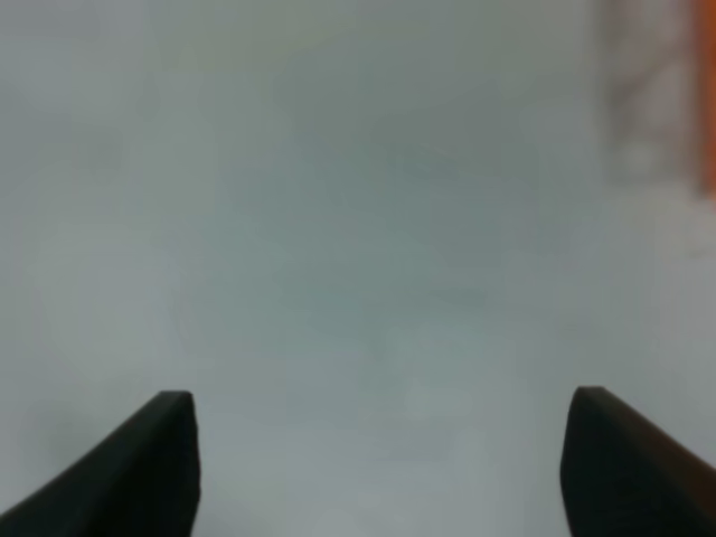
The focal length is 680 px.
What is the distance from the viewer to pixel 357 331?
0.970 feet

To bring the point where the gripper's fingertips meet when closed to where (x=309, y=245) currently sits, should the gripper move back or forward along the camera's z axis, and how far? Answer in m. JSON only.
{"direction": "forward", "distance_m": 0.157}

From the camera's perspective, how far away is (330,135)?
265 mm

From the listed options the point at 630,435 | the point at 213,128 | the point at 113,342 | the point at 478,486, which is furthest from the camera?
the point at 478,486

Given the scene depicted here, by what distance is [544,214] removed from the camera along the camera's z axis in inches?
11.03

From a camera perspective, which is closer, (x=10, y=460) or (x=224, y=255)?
(x=224, y=255)

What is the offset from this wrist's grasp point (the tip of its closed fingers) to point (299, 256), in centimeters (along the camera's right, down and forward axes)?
(-3.0, -3.7, 15.9)

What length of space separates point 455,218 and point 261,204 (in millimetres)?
80

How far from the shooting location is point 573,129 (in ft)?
0.881

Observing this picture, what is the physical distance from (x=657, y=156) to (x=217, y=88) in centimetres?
17.5

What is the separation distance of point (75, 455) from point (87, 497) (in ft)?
0.831

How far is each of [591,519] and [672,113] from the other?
0.672ft

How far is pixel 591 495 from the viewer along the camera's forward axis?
0.111 metres

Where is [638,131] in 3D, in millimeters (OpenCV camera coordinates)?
(108, -56, 270)

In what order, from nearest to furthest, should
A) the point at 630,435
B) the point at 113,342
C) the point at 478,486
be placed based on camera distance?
1. the point at 630,435
2. the point at 113,342
3. the point at 478,486

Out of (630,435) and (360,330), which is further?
(360,330)

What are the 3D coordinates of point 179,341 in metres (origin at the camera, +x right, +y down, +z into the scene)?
(-0.080, 0.030, 0.294)

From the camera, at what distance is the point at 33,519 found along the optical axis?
0.081 meters

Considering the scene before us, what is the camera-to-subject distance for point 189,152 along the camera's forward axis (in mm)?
266

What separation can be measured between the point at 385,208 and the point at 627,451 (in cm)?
18.8

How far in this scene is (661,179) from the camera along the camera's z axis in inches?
10.91

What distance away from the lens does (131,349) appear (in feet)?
0.966

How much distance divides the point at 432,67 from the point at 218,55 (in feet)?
0.263

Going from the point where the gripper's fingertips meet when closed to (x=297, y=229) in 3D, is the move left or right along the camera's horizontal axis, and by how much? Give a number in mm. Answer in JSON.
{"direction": "left", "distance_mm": 31}

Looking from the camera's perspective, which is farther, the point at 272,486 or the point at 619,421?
the point at 272,486

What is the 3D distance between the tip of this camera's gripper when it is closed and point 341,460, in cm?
20.5

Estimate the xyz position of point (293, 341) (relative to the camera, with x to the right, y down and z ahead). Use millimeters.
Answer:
(-31, 30, 296)
